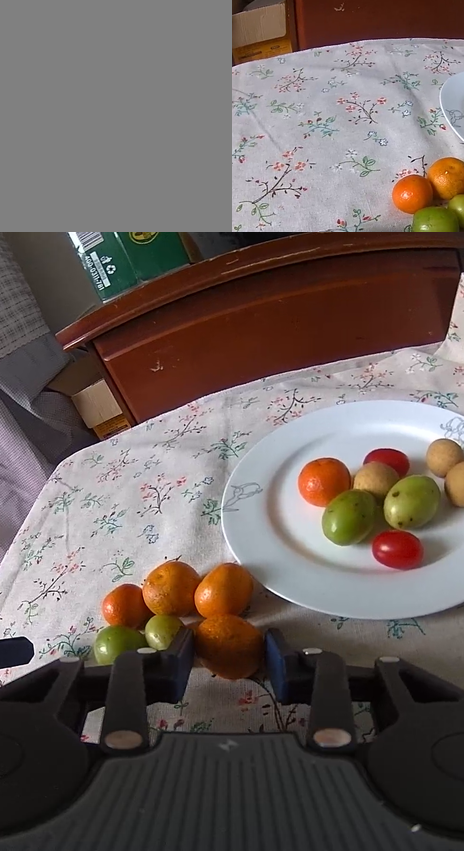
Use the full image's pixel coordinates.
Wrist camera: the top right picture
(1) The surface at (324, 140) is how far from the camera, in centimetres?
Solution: 26 cm
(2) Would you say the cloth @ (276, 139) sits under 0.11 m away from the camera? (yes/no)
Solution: no
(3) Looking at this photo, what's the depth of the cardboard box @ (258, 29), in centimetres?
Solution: 49 cm
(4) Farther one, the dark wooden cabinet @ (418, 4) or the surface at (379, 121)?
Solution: the dark wooden cabinet @ (418, 4)
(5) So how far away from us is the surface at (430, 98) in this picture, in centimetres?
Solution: 30 cm
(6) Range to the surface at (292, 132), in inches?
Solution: 11 in
